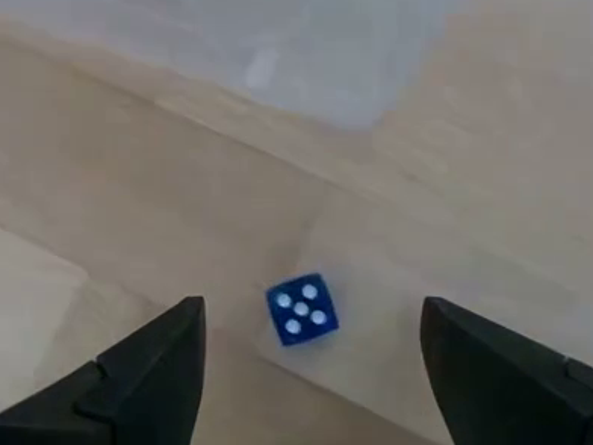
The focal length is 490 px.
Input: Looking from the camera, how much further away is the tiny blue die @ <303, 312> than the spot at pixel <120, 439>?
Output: approximately 5.6 cm
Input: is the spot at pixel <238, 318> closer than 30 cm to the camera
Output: yes
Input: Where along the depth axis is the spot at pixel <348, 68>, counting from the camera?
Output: approximately 13.7 cm
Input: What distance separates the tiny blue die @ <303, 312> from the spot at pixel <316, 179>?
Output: approximately 3.7 cm
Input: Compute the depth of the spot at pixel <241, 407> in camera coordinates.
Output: approximately 12.1 cm
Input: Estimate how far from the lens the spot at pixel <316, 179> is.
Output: approximately 13.1 cm
